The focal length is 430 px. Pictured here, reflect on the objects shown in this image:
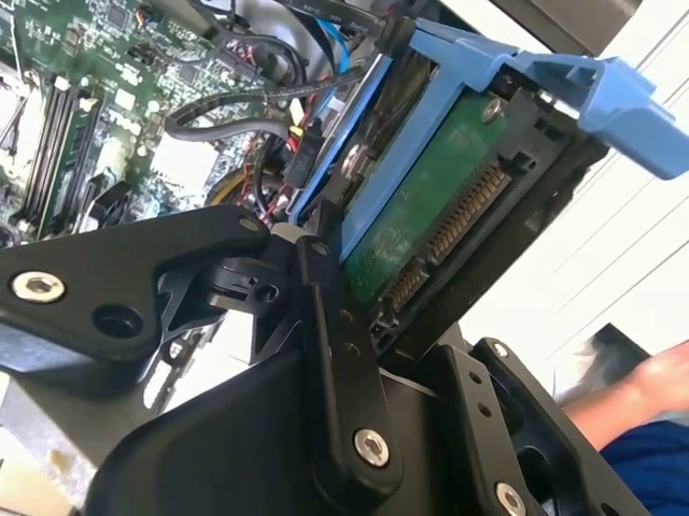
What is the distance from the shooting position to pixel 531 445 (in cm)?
10.2

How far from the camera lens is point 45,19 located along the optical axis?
0.31 metres

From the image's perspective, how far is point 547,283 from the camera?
1.405 ft

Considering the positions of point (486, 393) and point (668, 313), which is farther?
point (668, 313)

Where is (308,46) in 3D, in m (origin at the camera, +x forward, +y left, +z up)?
(0.321, 0.026, 0.159)

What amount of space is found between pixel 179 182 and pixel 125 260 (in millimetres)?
311

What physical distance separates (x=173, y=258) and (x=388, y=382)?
0.05 metres

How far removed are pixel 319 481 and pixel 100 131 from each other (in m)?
0.37

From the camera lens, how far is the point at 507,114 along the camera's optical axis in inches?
3.67

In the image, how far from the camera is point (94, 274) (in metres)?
0.07

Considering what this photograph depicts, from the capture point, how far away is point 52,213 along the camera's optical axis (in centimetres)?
37.0

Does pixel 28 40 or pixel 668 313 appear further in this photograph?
pixel 668 313

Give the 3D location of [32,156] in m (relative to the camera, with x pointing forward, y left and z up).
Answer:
(0.359, 0.264, 0.085)

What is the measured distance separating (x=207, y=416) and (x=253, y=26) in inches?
12.59

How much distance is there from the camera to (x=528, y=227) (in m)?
0.09

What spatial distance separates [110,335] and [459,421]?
0.223ft

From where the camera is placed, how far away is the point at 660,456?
2.392 feet

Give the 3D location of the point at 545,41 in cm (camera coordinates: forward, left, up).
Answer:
(17.1, -8.2, 8.7)

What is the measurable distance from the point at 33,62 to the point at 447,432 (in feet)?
1.30

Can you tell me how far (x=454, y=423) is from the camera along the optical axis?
8.9 cm

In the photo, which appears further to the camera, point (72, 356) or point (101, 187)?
point (101, 187)

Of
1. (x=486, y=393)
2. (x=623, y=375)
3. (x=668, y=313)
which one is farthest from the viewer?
(x=623, y=375)

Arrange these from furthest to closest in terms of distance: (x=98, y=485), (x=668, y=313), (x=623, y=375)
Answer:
(x=623, y=375) > (x=668, y=313) > (x=98, y=485)
